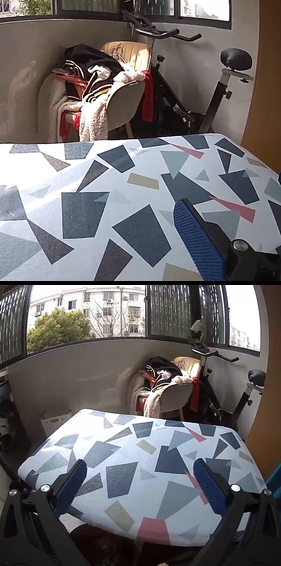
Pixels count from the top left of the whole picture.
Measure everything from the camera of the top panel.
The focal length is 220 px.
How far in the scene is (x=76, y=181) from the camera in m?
0.546

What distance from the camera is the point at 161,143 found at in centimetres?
78.6

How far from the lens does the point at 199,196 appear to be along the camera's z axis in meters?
0.538

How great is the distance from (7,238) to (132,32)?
1.823 meters

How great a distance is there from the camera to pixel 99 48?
5.065 ft

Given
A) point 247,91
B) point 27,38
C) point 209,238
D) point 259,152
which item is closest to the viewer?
point 209,238

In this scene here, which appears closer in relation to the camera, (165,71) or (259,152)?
(259,152)

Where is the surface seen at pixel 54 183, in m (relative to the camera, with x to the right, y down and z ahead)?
(-0.222, 0.116, 0.524)

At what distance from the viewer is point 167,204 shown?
0.508 metres

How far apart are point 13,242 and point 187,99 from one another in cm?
158.3

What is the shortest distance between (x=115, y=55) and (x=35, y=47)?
1.740 feet

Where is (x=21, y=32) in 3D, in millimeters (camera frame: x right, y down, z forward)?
(-663, -651, 1018)

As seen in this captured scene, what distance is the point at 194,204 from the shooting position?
0.510 m

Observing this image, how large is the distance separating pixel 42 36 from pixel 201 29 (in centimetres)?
111.5

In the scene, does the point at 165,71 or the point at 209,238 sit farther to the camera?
the point at 165,71

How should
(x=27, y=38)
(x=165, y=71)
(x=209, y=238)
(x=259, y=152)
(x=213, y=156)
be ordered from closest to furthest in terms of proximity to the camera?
(x=209, y=238) < (x=213, y=156) < (x=259, y=152) < (x=27, y=38) < (x=165, y=71)

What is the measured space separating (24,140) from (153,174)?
1.045 m

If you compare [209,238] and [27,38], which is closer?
[209,238]

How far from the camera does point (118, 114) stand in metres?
1.122

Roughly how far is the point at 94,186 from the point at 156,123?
104.9 cm

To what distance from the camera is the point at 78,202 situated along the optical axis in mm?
479

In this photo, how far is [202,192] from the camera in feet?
1.815

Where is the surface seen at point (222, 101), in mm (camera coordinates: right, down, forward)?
(610, -274, 1484)
